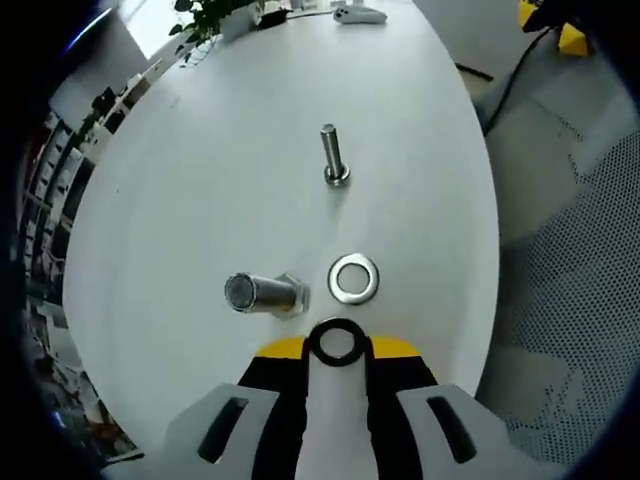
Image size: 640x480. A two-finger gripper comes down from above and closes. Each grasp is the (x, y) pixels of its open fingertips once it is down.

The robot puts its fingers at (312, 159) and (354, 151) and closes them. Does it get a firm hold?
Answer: Yes

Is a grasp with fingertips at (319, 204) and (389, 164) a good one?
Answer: No

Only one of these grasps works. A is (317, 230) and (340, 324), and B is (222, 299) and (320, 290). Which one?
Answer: B

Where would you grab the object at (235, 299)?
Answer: [[238, 321], [299, 264]]

